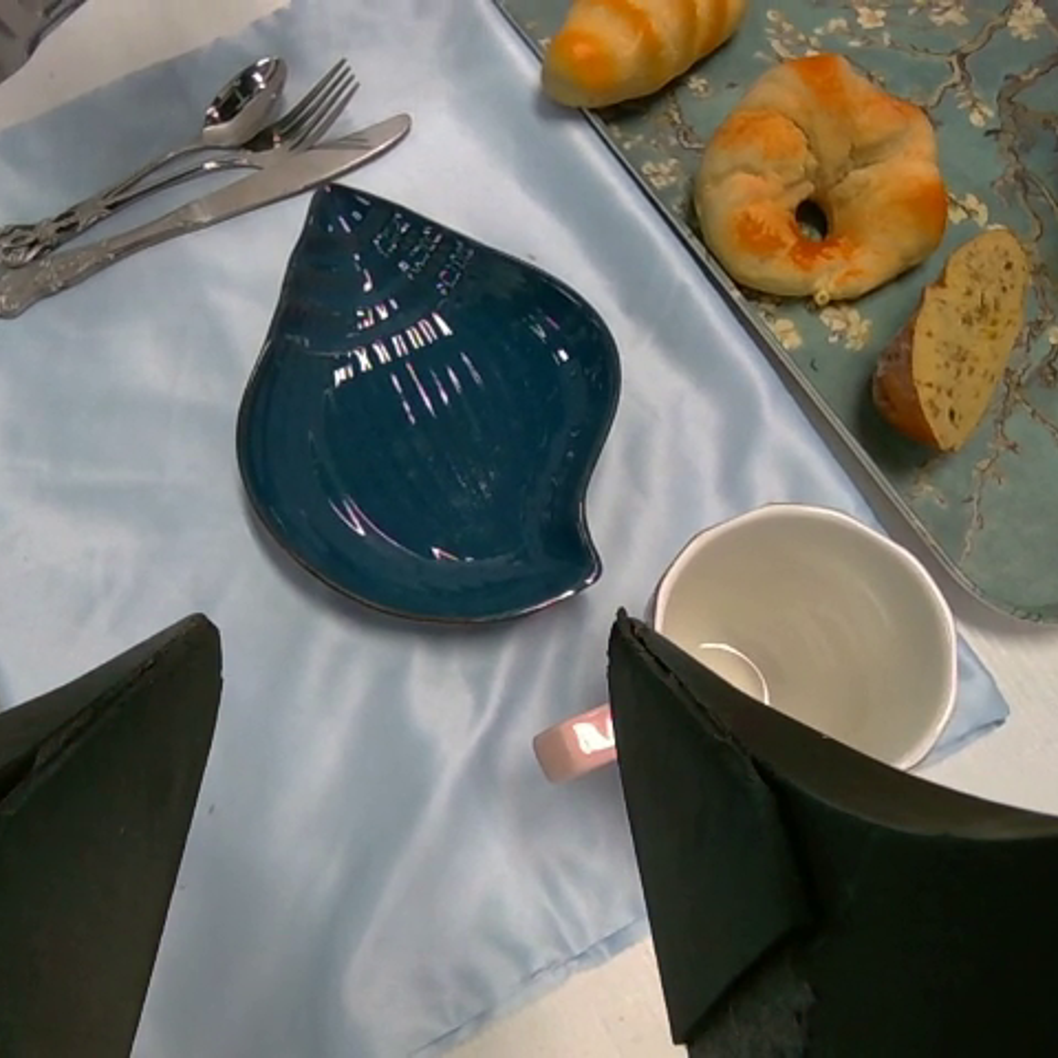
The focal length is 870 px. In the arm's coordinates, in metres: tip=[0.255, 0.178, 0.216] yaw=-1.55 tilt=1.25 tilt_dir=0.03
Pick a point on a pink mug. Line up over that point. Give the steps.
Pink mug: pixel (803, 635)
Where the gripper would land: (446, 764)
Offset right in the image: about 0.122 m
Offset up in the image: about 0.035 m
Image right, in the arm's axes = (cos(yaw), sin(yaw)) = (cos(-1.55), sin(-1.55)) = (0.021, -1.000)
Image up, in the arm's axes = (-sin(yaw), cos(yaw)) = (1.000, 0.021)
Move = offset right * image right + offset up * image up = 0.122 * (0.021, -1.000) + 0.035 * (1.000, 0.021) = (0.038, -0.121) m
Goal = tip + move = (0.255, 0.178) + (0.038, -0.121) = (0.293, 0.057) m
Distance to move = sqrt(0.038^2 + (-0.121)^2) = 0.127 m
Lined up to begin with (within 0.02 m)? 0.127 >= 0.02, so no
